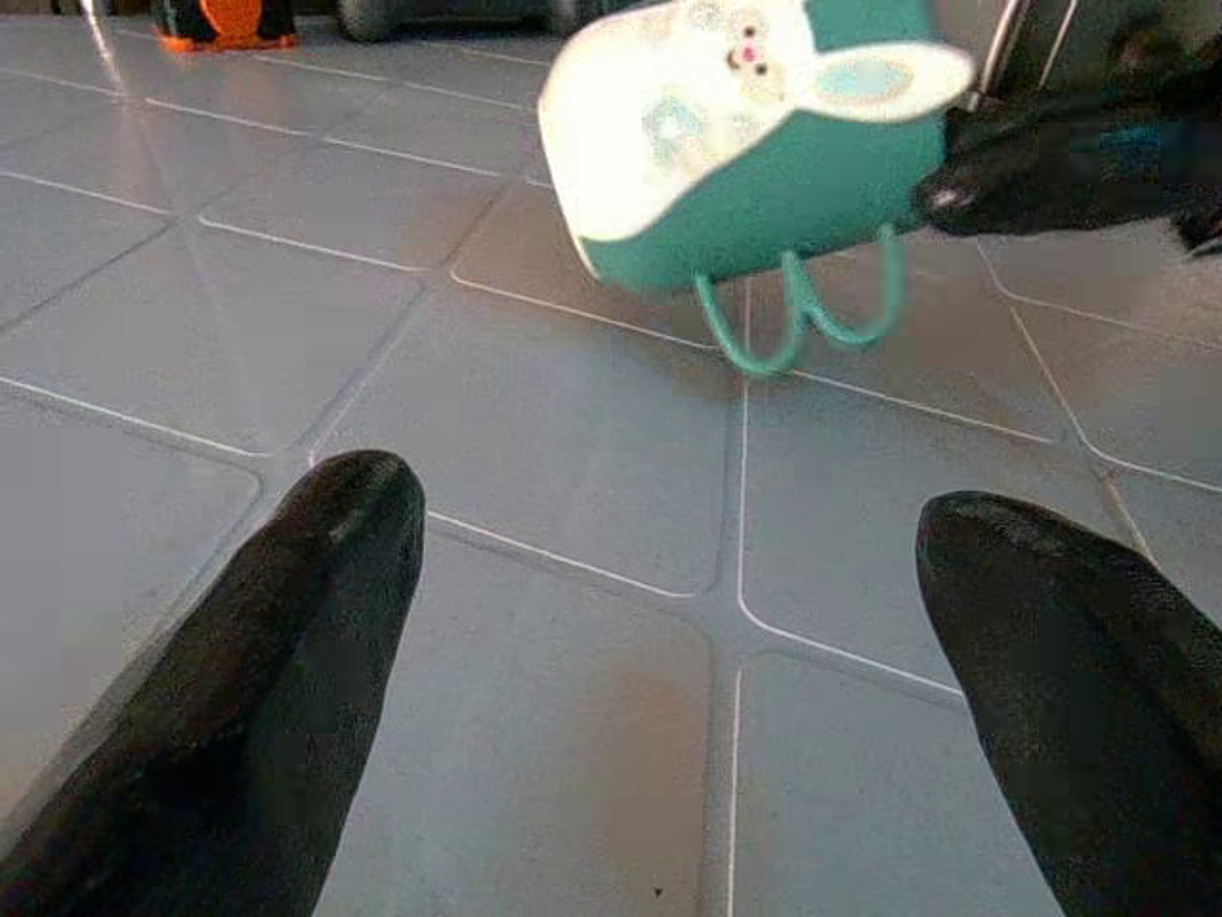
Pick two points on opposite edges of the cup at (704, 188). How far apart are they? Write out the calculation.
True size ≈ 9.5 cm
Edge pixels: (554, 188), (919, 188)
Apparent size = 919 - 554 = 365 px
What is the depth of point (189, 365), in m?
0.215
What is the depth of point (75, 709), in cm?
13.3
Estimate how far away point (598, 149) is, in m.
0.200
